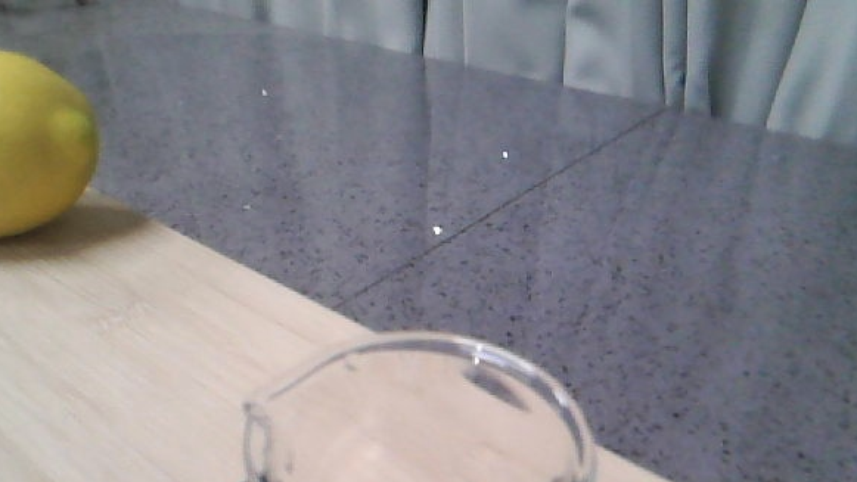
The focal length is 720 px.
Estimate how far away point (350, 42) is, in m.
0.601
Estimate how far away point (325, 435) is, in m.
0.112
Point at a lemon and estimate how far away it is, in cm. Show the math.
Position in the image: (21, 133)
Opposite edges: (21, 55), (21, 232)
Apparent span = 232 - 55 = 177 px
True span ≈ 5.8 cm
Distance = focal length × true span / apparent span = 720 × 5.8 / 177 = 23.6 cm
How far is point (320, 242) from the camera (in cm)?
30.9
